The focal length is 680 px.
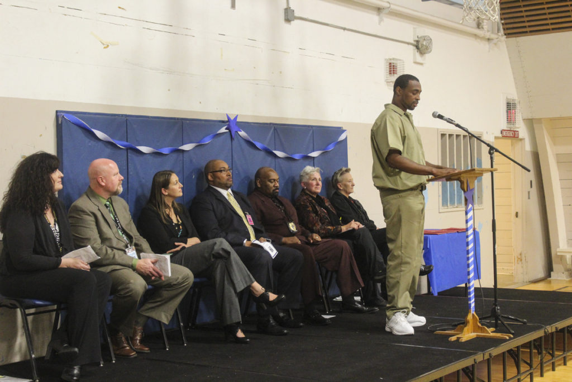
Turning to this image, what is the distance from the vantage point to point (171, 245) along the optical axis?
443cm

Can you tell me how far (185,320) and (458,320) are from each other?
1.97 m

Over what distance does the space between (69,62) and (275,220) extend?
190 centimetres

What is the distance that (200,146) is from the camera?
5.14 metres

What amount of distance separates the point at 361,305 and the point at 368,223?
2.84 feet

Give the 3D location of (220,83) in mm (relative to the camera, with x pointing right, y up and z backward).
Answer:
(-521, 858, -5457)

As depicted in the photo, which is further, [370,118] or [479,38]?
[479,38]

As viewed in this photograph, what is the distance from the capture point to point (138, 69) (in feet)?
15.9

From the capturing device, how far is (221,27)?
5453mm

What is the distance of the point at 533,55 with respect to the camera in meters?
8.92

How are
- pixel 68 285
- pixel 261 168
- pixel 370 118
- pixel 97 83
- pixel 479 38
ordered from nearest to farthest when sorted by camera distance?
pixel 68 285 < pixel 97 83 < pixel 261 168 < pixel 370 118 < pixel 479 38

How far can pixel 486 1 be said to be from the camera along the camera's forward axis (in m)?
6.84

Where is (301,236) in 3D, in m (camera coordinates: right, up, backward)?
(0.12, -0.36, -5.35)

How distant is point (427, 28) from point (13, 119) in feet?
17.0

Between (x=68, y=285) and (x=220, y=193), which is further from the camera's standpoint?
(x=220, y=193)

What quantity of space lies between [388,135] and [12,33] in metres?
2.35

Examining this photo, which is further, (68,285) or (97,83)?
(97,83)

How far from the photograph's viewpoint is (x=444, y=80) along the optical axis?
8023 mm

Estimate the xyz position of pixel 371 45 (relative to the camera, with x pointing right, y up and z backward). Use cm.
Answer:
(88, 150, -703)

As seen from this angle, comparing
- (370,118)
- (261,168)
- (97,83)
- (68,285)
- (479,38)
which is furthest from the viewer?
(479,38)

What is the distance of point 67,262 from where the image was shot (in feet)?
11.9

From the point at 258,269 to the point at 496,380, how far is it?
69.1 inches

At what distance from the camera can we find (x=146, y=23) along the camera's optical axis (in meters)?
4.91
